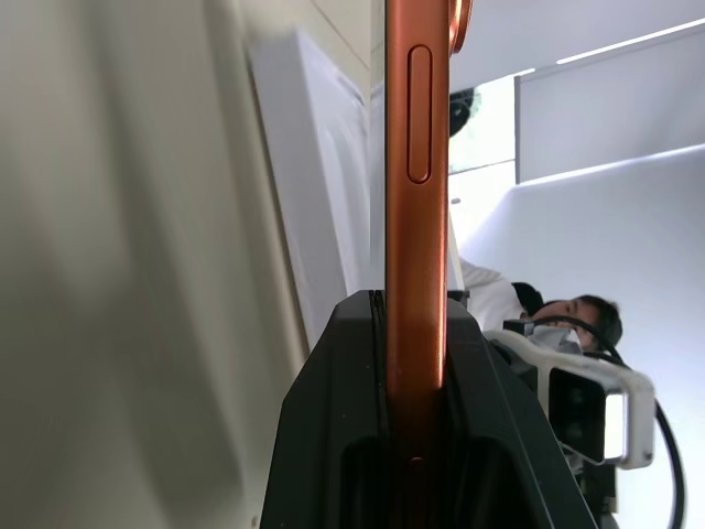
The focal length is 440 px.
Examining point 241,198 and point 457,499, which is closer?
point 457,499

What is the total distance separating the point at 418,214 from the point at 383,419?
0.097 ft

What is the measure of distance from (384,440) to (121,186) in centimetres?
8.6

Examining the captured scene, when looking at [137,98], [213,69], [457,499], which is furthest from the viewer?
[213,69]

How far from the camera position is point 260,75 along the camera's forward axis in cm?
17.7

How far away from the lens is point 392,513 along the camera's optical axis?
6.5 centimetres

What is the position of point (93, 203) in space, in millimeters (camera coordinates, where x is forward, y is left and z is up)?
(94, 57, 14)

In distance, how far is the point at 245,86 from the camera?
0.551 feet

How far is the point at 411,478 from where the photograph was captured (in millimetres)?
65

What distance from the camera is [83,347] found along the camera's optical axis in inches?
3.42

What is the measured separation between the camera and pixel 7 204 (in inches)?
3.04

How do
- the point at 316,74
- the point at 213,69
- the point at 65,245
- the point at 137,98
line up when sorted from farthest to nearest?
the point at 316,74 > the point at 213,69 > the point at 137,98 > the point at 65,245

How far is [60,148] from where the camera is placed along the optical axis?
0.291ft

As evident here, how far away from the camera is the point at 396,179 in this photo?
6.3cm

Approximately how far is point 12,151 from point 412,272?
7.7 cm

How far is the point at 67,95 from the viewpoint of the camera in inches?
3.65

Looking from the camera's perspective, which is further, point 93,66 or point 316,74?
point 316,74

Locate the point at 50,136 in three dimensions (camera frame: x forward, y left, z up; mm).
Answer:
(87, 62, 27)

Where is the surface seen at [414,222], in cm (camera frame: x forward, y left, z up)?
(6.3, -0.9, 0.6)

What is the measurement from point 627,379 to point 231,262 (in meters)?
0.189

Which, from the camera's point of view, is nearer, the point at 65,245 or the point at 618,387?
the point at 65,245

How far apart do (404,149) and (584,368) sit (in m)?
0.201

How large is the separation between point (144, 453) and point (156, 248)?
49 millimetres
